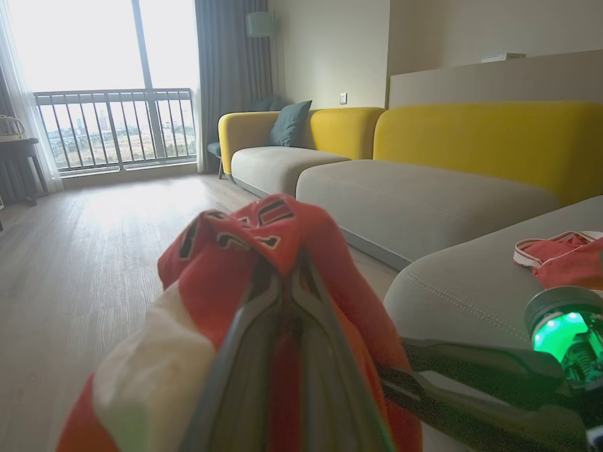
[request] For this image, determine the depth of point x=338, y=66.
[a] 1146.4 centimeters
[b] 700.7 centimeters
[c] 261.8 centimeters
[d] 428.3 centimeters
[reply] c
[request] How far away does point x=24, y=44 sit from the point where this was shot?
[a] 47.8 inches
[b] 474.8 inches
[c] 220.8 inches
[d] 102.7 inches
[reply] d
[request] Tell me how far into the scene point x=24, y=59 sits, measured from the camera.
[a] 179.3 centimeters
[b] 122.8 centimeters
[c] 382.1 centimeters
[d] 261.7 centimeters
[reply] d
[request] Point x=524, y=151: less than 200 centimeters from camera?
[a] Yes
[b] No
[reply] a
